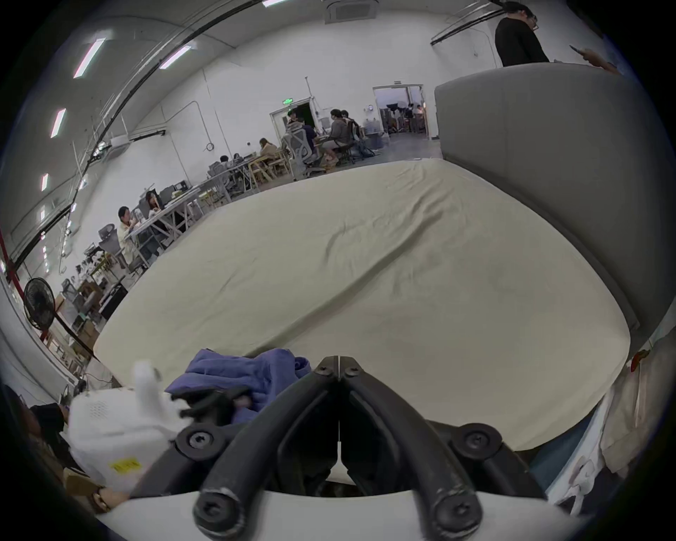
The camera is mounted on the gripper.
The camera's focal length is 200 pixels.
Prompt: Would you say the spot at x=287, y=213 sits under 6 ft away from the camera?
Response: yes

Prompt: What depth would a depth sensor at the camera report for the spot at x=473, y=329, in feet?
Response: 0.8 ft

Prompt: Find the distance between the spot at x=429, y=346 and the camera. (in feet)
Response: 0.9 ft

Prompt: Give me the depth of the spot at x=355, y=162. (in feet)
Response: 13.1 ft

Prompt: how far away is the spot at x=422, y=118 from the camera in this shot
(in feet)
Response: 17.6 ft

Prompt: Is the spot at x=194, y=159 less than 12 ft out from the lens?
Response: no

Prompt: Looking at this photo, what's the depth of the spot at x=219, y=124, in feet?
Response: 16.9 ft

